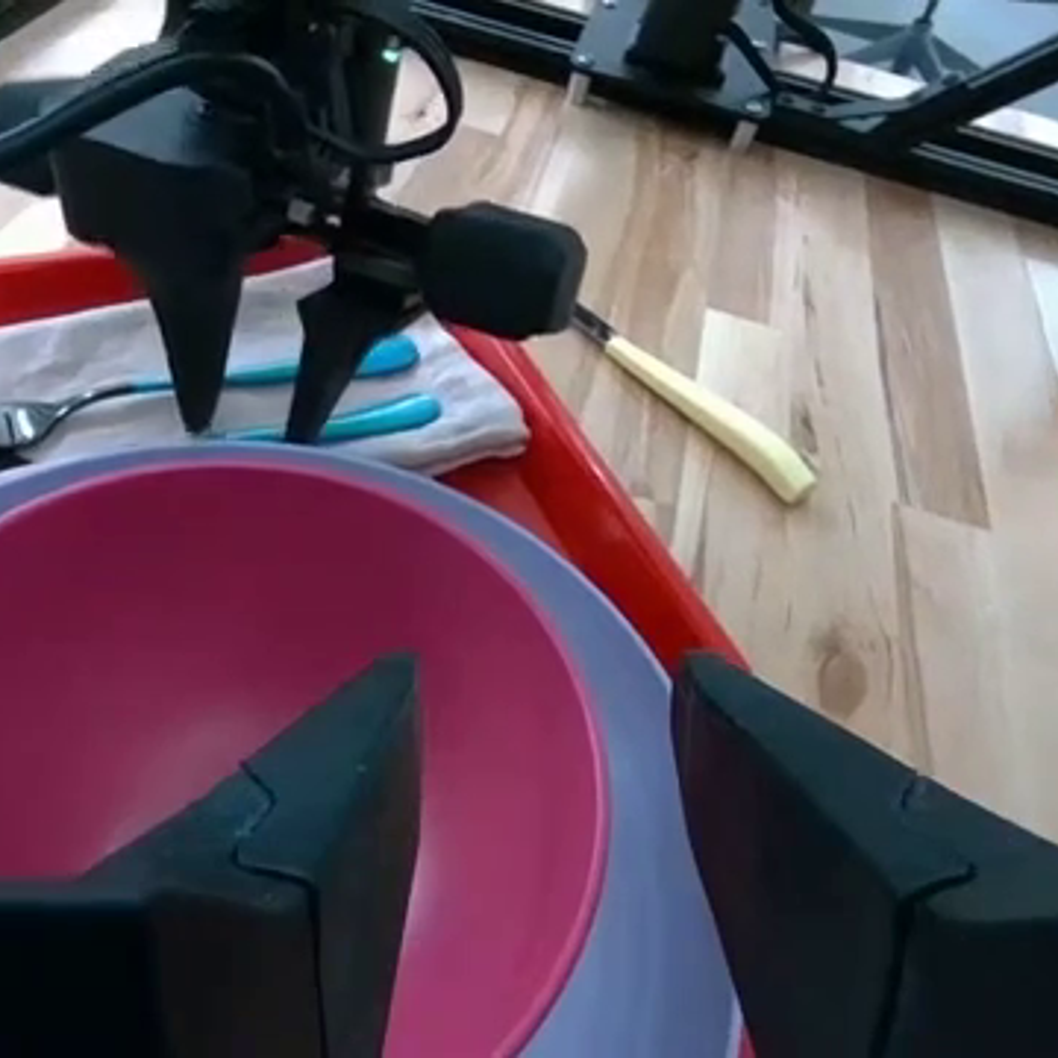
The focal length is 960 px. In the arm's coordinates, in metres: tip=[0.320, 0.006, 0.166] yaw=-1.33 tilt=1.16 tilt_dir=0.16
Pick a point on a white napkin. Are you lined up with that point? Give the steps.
White napkin: pixel (454, 418)
Where the gripper would land if lowered vertically: below the image
Offset right in the image ≈ 0.005 m
Offset up in the image ≈ 0.229 m
Image right, in the arm's axes = (cos(yaw), sin(yaw)) = (cos(-1.33), sin(-1.33)) = (0.238, -0.971)
Image up, in the arm's axes = (-sin(yaw), cos(yaw)) = (0.971, 0.238)
Move = offset right × image right + offset up × image up = 0.005 × (0.238, -0.971) + 0.229 × (0.971, 0.238) = (0.224, 0.050) m
Target = tip + move = (0.320, 0.006) + (0.224, 0.050) = (0.544, 0.056) m
Distance to move = √(0.224² + 0.050²) = 0.230 m
Lined up (within 0.02 m)? 0.230 ≥ 0.02, so no
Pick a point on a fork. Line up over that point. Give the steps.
Fork: pixel (22, 424)
Where the gripper would land if lowered vertically: below the image
Offset right in the image ≈ -0.147 m
Offset up in the image ≈ 0.202 m
Image right, in the arm's axes = (cos(yaw), sin(yaw)) = (cos(-1.33), sin(-1.33)) = (0.238, -0.971)
Image up, in the arm's axes = (-sin(yaw), cos(yaw)) = (0.971, 0.238)
Move = offset right × image right + offset up × image up = -0.147 × (0.238, -0.971) + 0.202 × (0.971, 0.238) = (0.161, 0.191) m
Target = tip + move = (0.320, 0.006) + (0.161, 0.191) = (0.481, 0.197) m
Distance to move = √(0.161² + 0.191²) = 0.250 m
Lined up before the move (within 0.02 m)? 0.250 ≥ 0.02, so no
